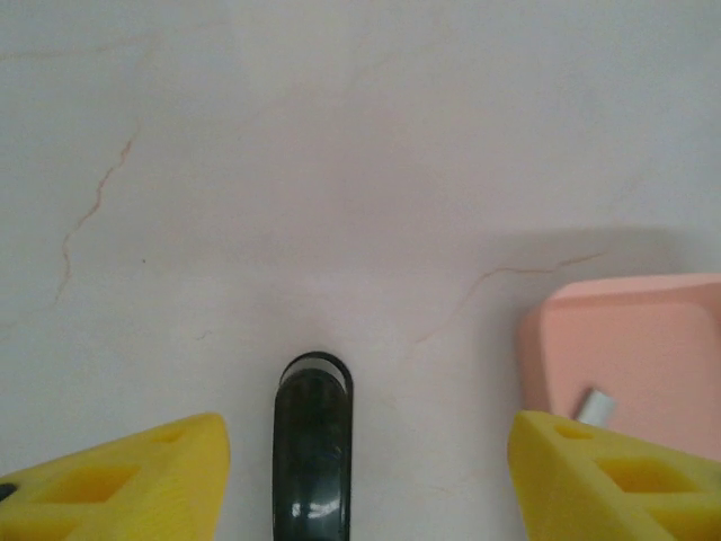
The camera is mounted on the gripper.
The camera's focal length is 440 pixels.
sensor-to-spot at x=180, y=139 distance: 24.7 centimeters.
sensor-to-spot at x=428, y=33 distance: 27.6 centimeters.
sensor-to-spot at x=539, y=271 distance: 24.4 centimeters.
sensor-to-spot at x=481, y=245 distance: 24.6 centimeters.
